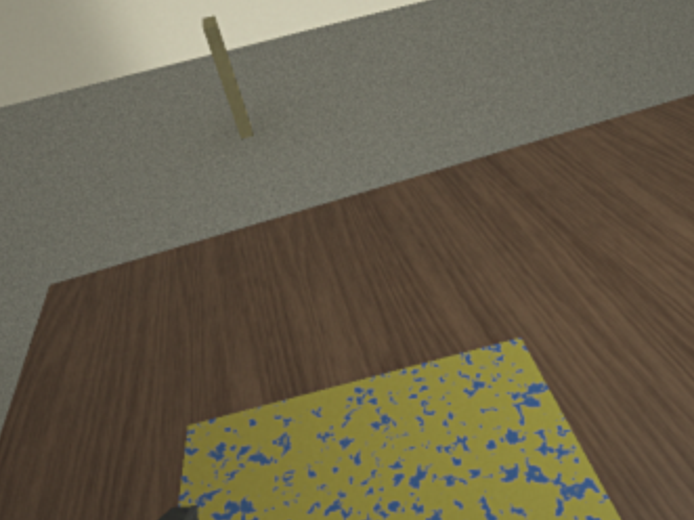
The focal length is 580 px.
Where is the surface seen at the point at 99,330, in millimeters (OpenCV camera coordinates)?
(-233, 66, 570)

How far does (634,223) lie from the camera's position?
1.719 ft

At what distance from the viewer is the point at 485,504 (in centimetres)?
33.9

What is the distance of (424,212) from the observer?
0.615 metres

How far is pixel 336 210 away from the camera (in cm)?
65.7

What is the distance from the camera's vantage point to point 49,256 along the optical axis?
234.5 cm

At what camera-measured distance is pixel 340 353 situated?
1.551 feet

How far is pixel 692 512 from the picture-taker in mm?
309

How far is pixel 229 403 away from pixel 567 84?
8.721 ft

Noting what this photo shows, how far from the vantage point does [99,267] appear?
2.200 m

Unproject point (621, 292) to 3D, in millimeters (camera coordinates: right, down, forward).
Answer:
(225, 26, 456)

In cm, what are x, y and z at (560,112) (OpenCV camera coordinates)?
(93.2, -64.4, 245.2)

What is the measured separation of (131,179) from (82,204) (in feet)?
0.791

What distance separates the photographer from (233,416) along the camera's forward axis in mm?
440

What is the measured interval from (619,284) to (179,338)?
15.18 inches

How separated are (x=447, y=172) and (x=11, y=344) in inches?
69.06
